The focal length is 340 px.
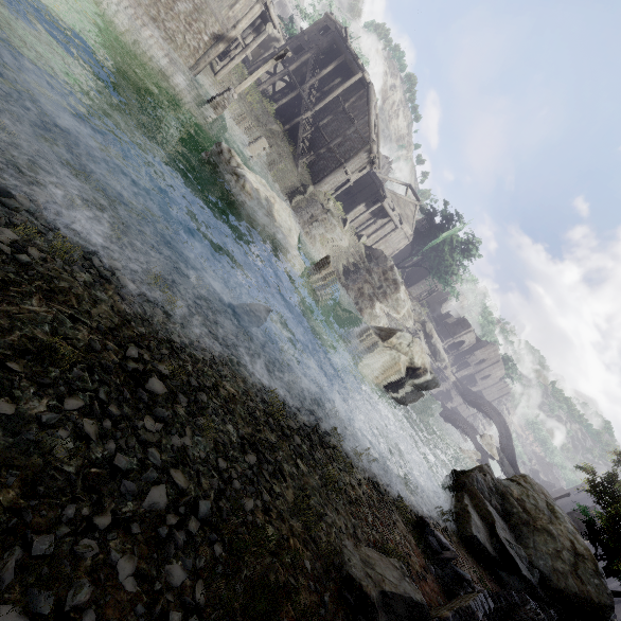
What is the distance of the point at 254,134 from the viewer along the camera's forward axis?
2556 centimetres

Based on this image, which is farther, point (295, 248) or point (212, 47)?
point (212, 47)

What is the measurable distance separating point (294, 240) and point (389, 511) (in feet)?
38.4

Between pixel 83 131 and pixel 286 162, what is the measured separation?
2290 cm

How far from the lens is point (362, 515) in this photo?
6339 mm

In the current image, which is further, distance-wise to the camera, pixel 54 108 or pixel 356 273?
pixel 356 273

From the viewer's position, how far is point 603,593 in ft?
40.7

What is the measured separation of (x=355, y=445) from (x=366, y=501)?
7.68ft

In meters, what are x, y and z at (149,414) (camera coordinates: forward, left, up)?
(3.76, 1.73, -1.12)

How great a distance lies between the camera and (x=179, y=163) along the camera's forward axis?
1265cm

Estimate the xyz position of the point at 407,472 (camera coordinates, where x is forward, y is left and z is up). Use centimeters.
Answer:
(1253, -358, -591)

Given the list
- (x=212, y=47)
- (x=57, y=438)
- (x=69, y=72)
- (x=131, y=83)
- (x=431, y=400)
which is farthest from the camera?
(x=431, y=400)

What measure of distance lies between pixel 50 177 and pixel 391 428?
15095 mm

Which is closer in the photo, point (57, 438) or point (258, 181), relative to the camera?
point (57, 438)

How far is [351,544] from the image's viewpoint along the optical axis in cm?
518

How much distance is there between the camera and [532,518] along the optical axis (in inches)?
610

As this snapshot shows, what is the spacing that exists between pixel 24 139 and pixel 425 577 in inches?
426

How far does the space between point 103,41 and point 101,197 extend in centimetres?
1086

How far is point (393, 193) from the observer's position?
39.8 meters

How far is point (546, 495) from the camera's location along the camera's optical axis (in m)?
17.2

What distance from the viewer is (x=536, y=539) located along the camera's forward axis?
14.5 meters

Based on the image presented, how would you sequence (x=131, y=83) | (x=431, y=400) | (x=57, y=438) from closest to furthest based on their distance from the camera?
(x=57, y=438), (x=131, y=83), (x=431, y=400)

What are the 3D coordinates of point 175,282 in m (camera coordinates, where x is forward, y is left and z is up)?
(6.88, 2.70, 0.58)
